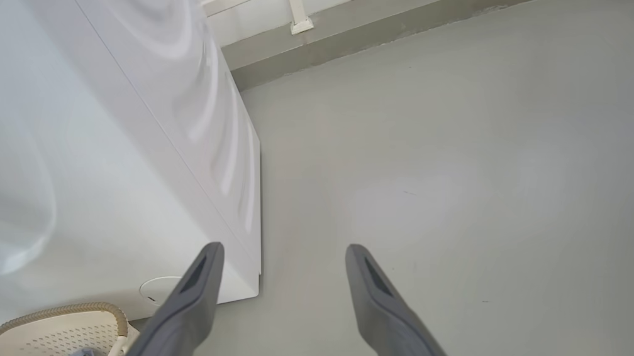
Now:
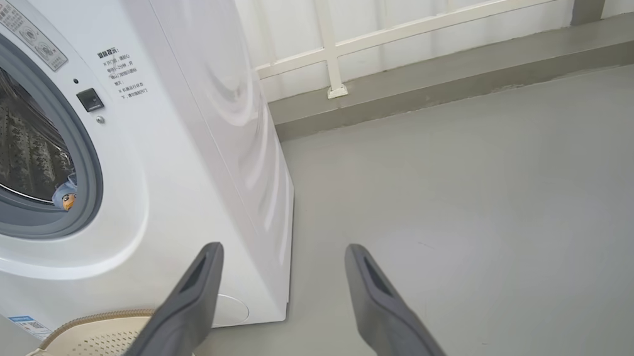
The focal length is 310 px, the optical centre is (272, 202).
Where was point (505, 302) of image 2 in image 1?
[505, 251]
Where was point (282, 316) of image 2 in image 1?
[254, 292]
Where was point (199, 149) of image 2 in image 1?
[97, 85]
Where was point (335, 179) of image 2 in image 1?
[305, 127]
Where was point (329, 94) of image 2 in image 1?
[293, 29]
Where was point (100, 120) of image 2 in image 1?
out of view
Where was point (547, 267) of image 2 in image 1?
[549, 207]
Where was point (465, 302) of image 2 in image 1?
[461, 255]
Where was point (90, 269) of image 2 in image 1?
[8, 263]
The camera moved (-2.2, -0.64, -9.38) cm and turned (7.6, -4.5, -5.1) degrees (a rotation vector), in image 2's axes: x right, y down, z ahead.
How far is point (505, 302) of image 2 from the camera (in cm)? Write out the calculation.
Same point in image 1: (505, 251)
Lens distortion: too large to triangulate
Estimated depth ≈ 45.7 cm
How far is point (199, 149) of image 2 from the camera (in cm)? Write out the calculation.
Same point in image 1: (97, 85)
Lens distortion: small
With the camera's turn undone = (97, 85) rotated by (-7.6, 4.5, 5.1) degrees = (142, 121)
Parallax in x = 142 - 199 = -57 px
Pixels from centre = 142 - 272 = -130 px
Depth = (focal length × move right - pixels from centre × move ahead) / parallax = (310 × (-2.2) - (-130) × (-9.38)) / (-57) = (-682 - 1219.4) / (-57) = -1901.4 / (-57) = 33.4 cm
